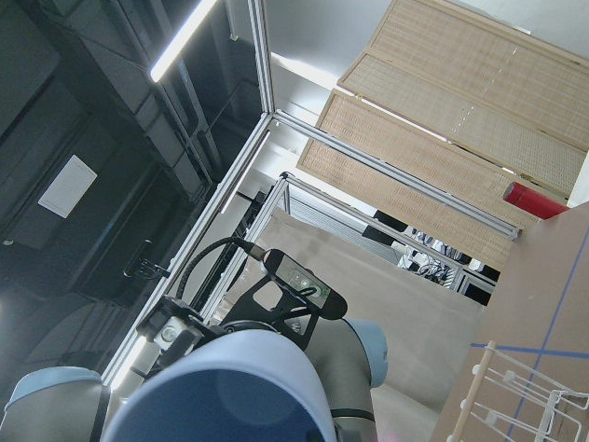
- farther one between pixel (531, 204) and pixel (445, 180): pixel (445, 180)
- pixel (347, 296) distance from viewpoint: 1.81 metres
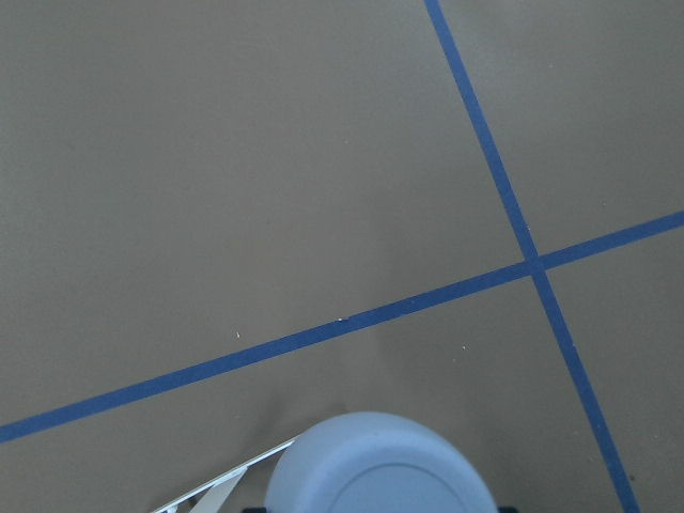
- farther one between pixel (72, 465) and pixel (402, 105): pixel (402, 105)
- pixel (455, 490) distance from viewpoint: 0.20 metres
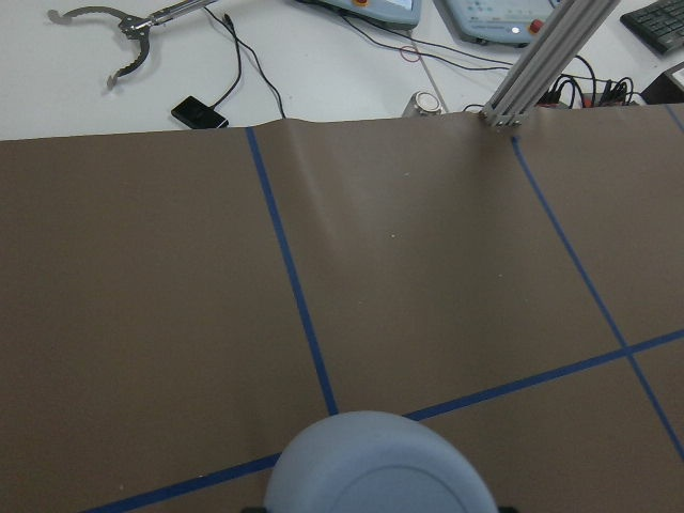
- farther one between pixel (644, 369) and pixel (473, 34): pixel (473, 34)
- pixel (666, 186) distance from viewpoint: 0.80 metres
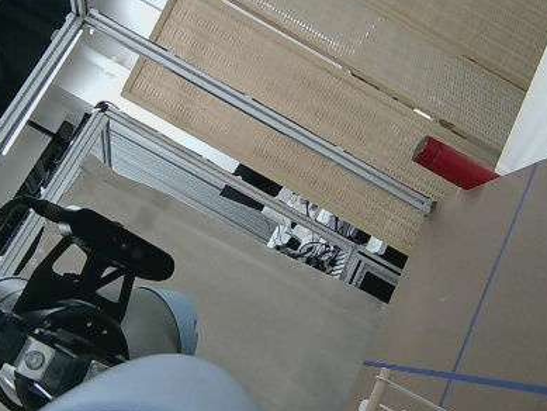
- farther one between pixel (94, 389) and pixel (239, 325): pixel (239, 325)
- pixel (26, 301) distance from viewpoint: 0.44 metres
